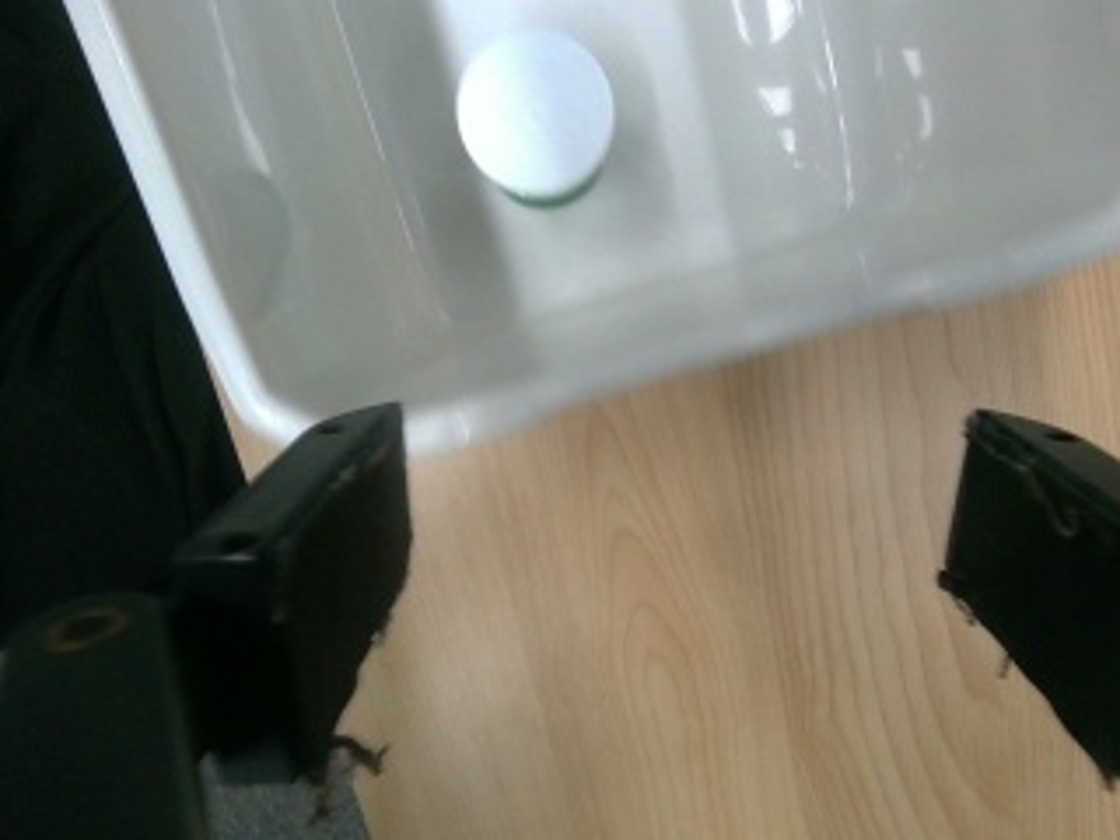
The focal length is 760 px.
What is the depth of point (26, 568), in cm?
30.8
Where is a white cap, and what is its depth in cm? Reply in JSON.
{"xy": [537, 106], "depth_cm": 18.2}
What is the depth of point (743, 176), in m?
0.252
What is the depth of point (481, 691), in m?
0.288
